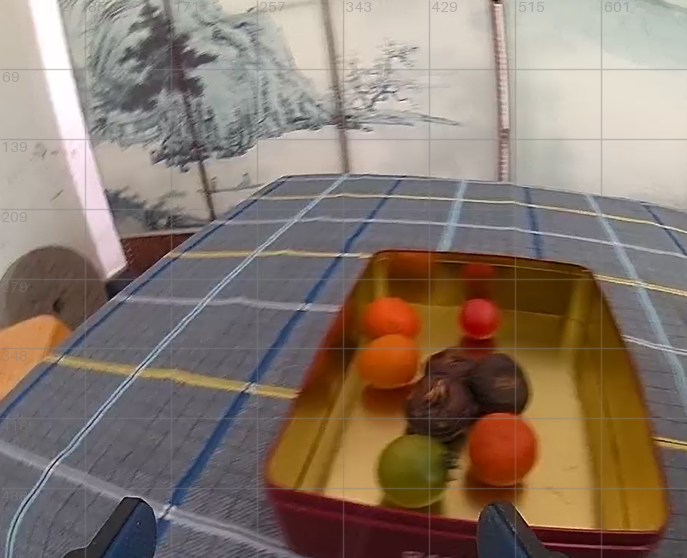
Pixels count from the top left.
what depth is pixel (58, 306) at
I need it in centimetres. 141.9
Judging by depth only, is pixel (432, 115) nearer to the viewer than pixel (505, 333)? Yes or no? No
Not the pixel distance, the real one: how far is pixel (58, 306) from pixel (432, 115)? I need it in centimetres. 137.5
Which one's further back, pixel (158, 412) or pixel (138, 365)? pixel (138, 365)
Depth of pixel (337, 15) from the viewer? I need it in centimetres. 111.4
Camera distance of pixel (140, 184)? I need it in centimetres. 156.7
